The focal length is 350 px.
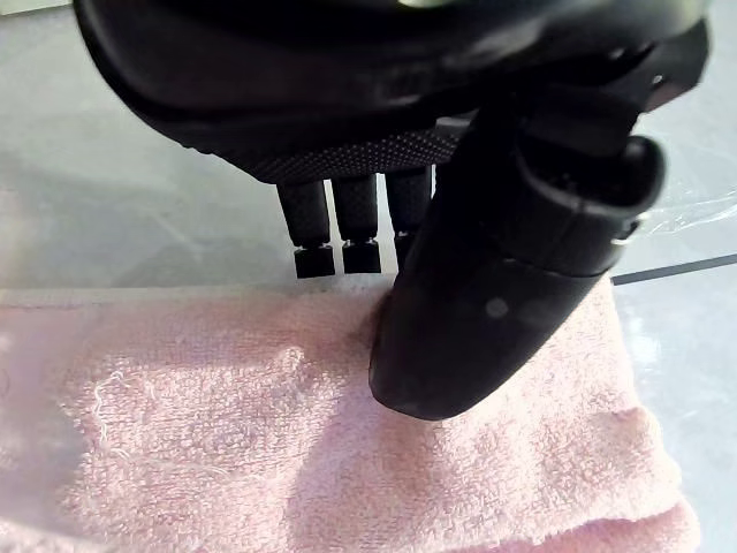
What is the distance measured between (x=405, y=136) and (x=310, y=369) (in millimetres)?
73

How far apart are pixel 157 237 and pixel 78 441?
104 millimetres

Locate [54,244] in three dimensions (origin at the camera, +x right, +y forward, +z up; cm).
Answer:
(-16.1, 16.8, 2.2)

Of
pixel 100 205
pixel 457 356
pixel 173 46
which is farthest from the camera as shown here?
pixel 100 205

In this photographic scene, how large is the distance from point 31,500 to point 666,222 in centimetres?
32.6

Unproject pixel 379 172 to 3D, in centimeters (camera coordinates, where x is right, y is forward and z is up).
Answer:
(-0.2, 8.2, 2.8)

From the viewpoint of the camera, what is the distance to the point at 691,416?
214 mm

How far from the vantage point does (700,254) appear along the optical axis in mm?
224

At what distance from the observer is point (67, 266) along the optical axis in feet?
0.543

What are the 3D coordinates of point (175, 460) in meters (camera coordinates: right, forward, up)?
(-0.062, 0.104, -0.050)

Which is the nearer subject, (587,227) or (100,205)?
(587,227)

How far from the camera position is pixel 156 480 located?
0.103 metres

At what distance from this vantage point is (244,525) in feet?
0.330

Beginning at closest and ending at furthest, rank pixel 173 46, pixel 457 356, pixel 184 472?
pixel 173 46, pixel 457 356, pixel 184 472

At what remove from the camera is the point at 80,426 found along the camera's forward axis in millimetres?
108

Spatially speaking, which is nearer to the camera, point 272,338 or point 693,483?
point 272,338

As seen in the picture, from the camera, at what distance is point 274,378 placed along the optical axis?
0.105 meters

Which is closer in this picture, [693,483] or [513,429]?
[513,429]

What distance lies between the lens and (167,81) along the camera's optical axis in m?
0.046

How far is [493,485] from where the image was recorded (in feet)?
0.351

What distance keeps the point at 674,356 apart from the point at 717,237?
0.085 m

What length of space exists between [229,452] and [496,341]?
0.280ft

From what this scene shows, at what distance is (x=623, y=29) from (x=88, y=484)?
160 mm
